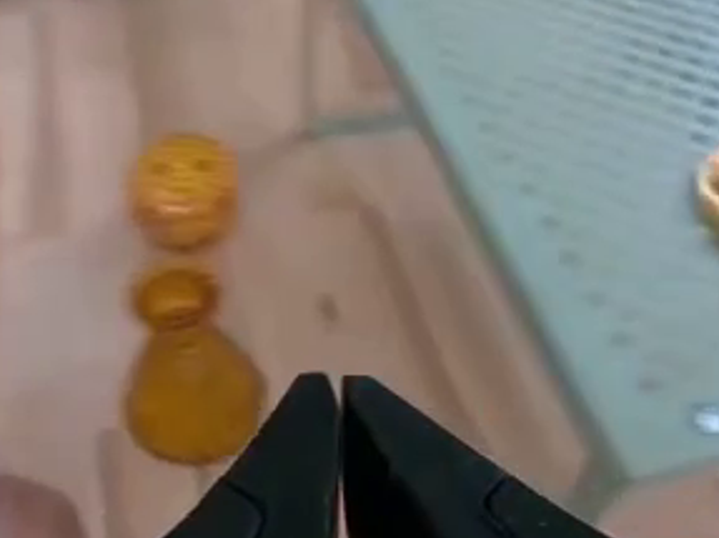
Comparing point 211,33 with point 452,421, the nearer to the camera is point 452,421.
The camera depth at point 98,101 is 0.537 m.
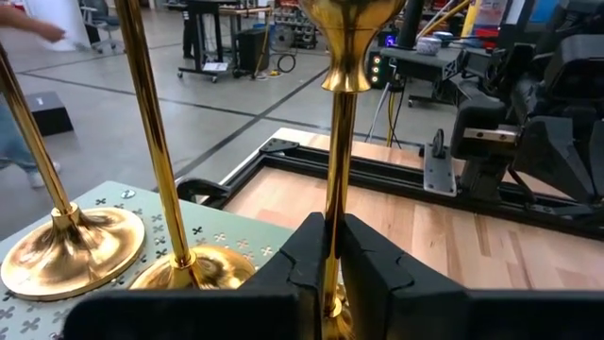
Comparing point 461,261 with point 178,60, the nearer to the camera is point 461,261.
The camera depth at point 198,52 is 4.083 m.
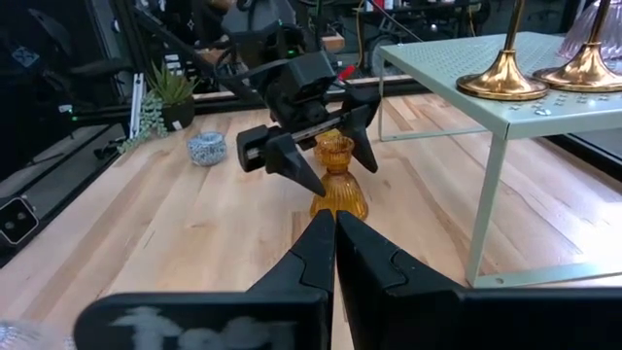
Comparing point 29,99 with point 605,29, the nearer to the camera is point 605,29.
The camera depth at point 383,284 is 0.062 m.
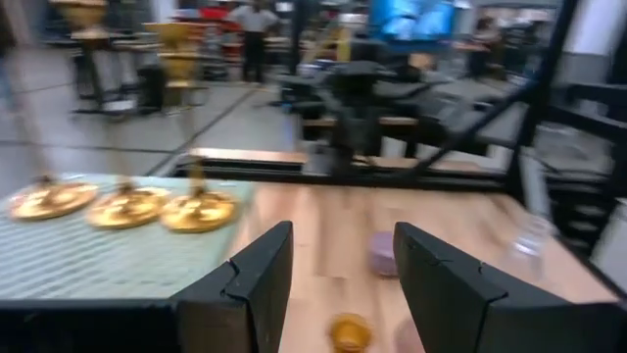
Comparing point 609,176 with point 72,152, the nearer to the camera is point 609,176.
The camera depth at point 404,50 is 1.072 m.
